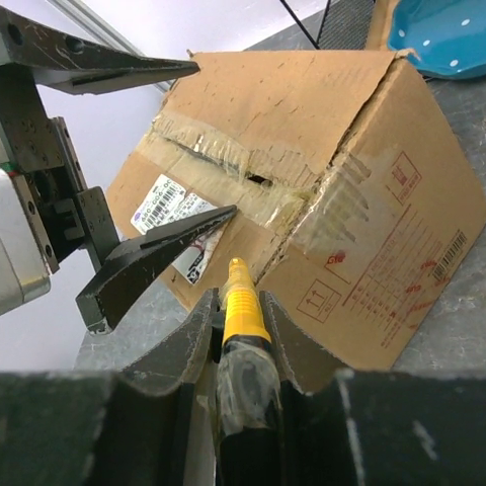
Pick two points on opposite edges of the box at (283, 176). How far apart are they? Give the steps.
Physical size: about 30.5 cm
Opposite edges: (164, 102), (448, 278)
Apparent size = sqrt((448 - 164)^2 + (278 - 102)^2) = 334 px
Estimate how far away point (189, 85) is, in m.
0.376
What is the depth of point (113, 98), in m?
0.847
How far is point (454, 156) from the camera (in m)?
0.258
